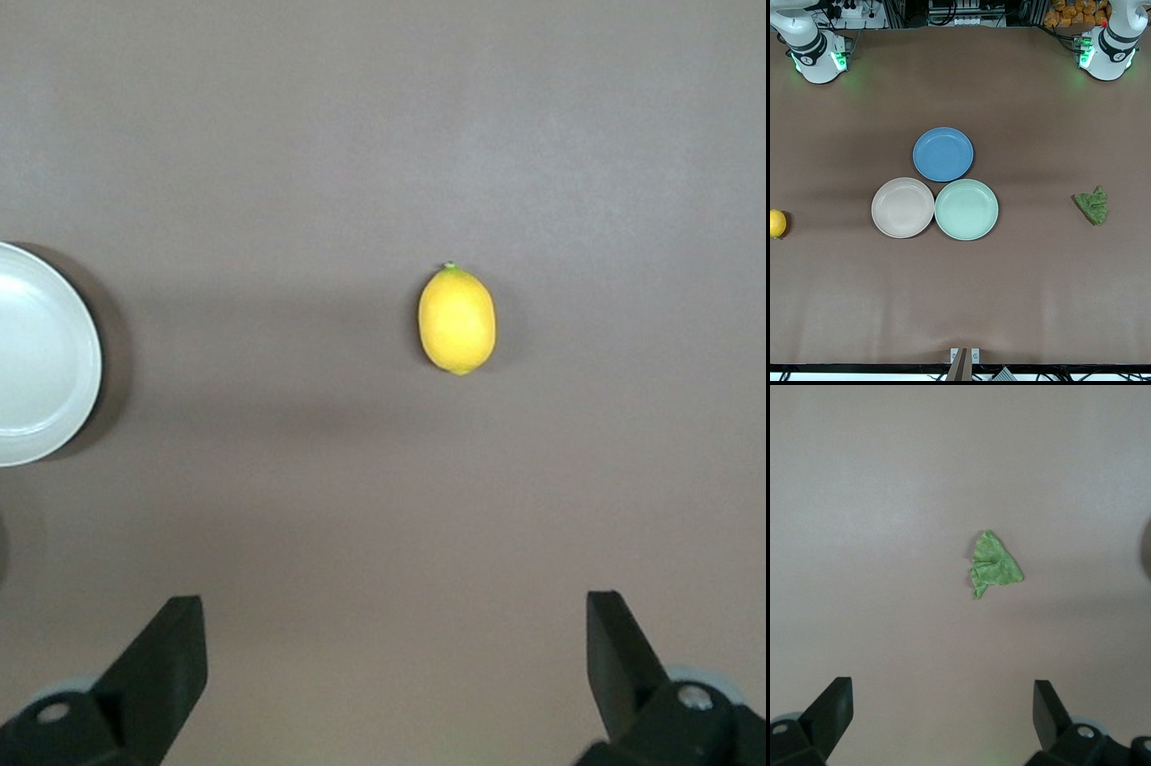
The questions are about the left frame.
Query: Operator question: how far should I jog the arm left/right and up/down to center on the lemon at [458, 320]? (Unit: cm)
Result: 2.9 cm to the right, 5.3 cm up.
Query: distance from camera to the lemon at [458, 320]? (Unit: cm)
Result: Roughly 51.9 cm.
